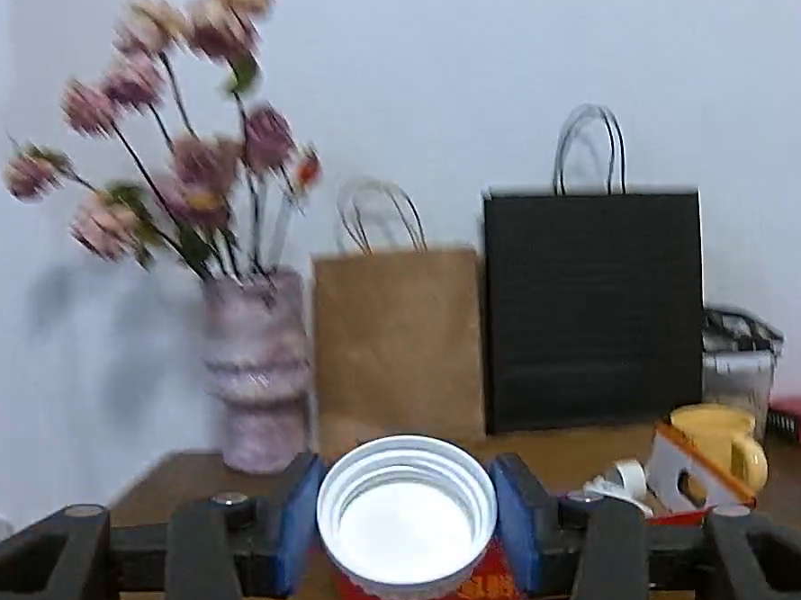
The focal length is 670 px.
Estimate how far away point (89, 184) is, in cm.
87.6
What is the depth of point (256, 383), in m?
0.77
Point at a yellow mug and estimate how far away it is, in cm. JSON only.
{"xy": [720, 438], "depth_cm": 62.5}
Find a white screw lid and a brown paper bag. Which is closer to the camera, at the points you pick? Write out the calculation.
White screw lid: pixel (405, 550), depth: about 13.6 cm
Brown paper bag: pixel (396, 344), depth: about 81.3 cm
Depths: 13.6 < 81.3
Answer: white screw lid
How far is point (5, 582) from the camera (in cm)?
7.6
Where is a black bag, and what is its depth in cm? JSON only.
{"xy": [594, 308], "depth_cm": 75.1}
